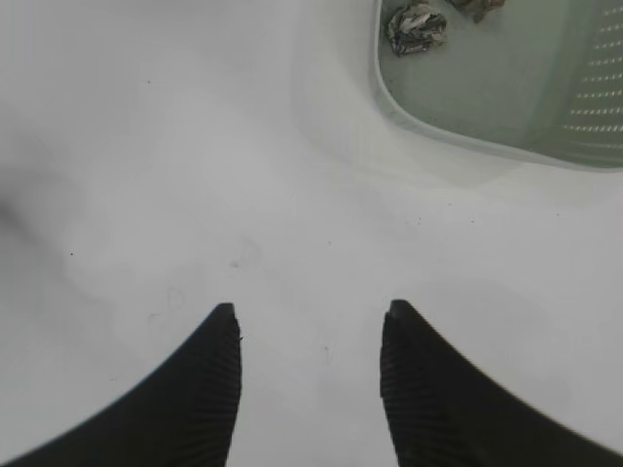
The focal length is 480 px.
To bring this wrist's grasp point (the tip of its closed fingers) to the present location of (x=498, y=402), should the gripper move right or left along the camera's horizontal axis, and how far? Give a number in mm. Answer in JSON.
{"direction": "right", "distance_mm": 30}

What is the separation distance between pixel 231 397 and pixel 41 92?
279mm

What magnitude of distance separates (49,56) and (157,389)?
0.295 meters

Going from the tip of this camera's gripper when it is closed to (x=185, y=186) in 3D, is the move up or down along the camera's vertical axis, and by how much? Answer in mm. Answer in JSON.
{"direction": "up", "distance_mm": 44}

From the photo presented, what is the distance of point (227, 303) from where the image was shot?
12.43 inches

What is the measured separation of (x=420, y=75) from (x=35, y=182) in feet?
0.838

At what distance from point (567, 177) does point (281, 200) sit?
0.610 ft

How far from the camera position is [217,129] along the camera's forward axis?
1.012ft

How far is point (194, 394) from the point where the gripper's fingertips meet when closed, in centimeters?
4.6

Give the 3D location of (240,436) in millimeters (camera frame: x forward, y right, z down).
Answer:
(322, -49, 149)

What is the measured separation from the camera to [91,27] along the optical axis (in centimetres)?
30.4

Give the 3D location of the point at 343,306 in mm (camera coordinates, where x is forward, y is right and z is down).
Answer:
(317, 20, 61)

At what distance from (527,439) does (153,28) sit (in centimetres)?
31.0

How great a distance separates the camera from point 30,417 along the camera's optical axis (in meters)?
0.320

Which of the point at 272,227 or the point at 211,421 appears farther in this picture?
the point at 272,227

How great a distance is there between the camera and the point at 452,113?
0.308 metres

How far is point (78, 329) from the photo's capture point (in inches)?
12.44

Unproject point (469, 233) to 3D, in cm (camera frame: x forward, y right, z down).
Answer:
(31.4, 10.3, 1.2)

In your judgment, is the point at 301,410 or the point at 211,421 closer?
the point at 211,421

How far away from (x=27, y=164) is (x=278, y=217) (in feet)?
0.537

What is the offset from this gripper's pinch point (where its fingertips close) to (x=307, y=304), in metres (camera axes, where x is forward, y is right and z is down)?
(0.195, -0.003, 0.034)

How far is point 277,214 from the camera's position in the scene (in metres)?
0.312

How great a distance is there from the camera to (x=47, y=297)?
314 mm

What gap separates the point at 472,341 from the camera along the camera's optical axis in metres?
0.319
